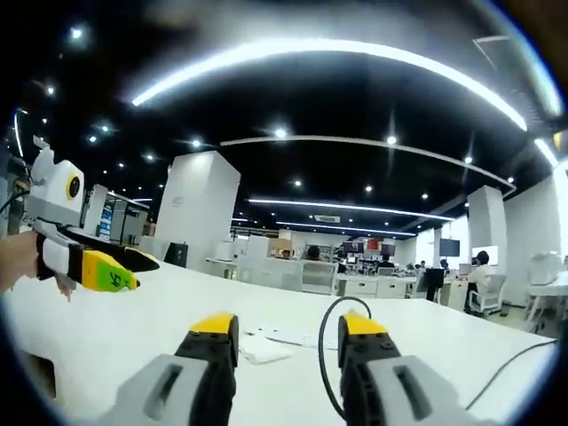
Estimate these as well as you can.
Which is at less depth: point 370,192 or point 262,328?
Point 262,328
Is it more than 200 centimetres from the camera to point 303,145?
Yes
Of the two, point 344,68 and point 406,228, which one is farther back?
Point 406,228
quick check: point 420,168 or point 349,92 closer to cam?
Point 349,92
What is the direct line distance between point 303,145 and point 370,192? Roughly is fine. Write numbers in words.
Two hundred twenty-one centimetres
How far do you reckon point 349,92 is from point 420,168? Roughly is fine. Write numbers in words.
Two hundred twenty-five centimetres
